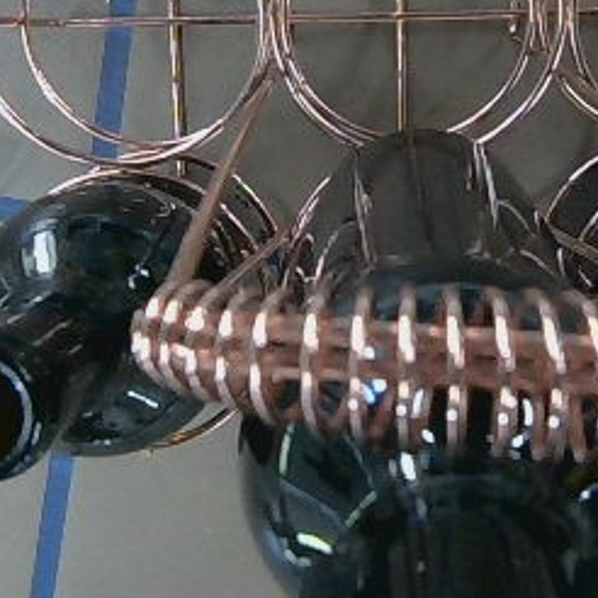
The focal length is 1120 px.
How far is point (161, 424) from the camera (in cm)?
28.5
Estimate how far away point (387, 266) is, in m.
0.20
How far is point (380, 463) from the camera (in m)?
0.16
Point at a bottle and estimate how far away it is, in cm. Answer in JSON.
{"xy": [40, 373], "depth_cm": 20.0}
